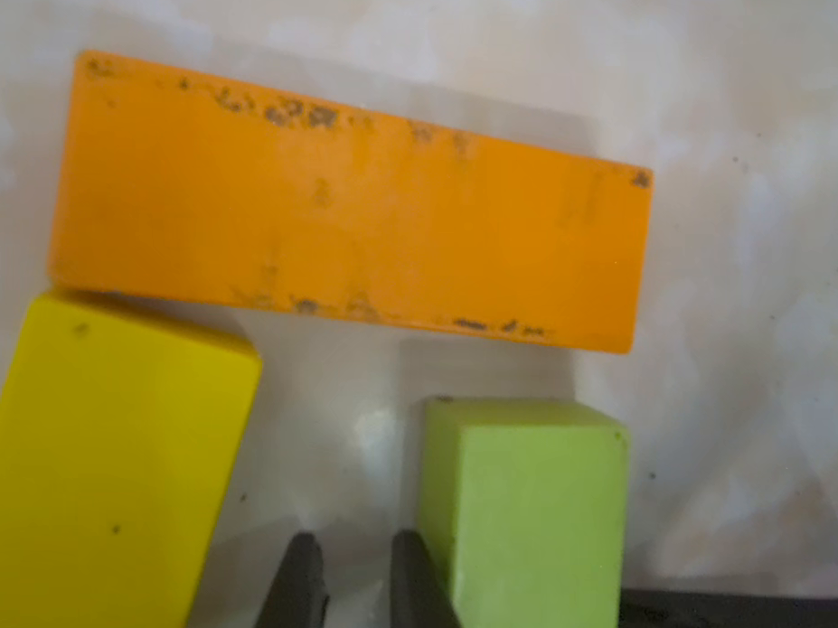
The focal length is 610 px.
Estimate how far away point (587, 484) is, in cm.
9.0
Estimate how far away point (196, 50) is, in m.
0.092
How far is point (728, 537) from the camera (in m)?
0.119
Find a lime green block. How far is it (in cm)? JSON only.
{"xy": [521, 523], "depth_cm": 8.7}
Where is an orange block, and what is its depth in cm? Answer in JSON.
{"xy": [243, 196], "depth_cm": 8.0}
